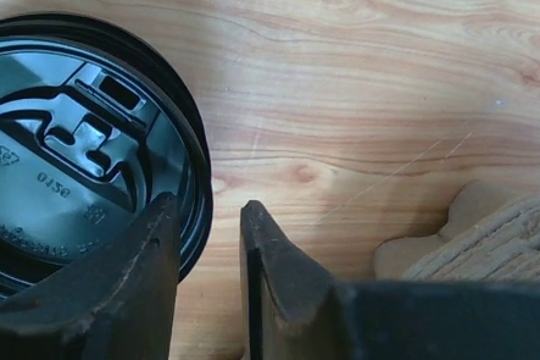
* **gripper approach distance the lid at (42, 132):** 15 mm
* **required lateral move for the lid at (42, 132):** Left
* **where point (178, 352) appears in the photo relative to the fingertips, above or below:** Below
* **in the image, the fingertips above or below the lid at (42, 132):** Below
